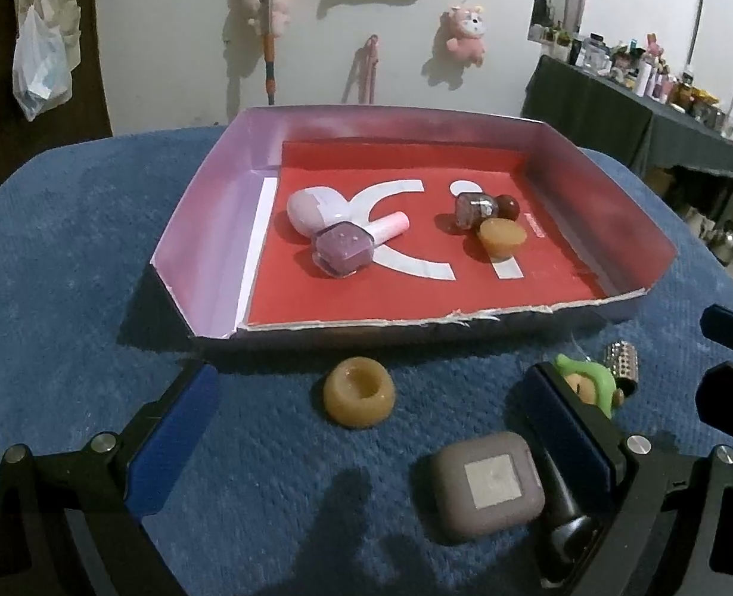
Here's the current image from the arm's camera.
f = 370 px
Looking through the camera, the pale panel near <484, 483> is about 13.1 centimeters away.
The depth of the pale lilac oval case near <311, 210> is 24.1 centimeters.
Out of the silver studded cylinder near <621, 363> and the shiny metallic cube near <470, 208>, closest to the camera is the silver studded cylinder.
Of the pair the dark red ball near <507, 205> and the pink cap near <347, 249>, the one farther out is the dark red ball.
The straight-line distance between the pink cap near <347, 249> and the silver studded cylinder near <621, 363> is 17.6 centimeters.
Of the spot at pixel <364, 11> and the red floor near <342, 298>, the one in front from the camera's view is the red floor near <342, 298>.
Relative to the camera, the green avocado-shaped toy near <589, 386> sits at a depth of 14.2 centimeters.
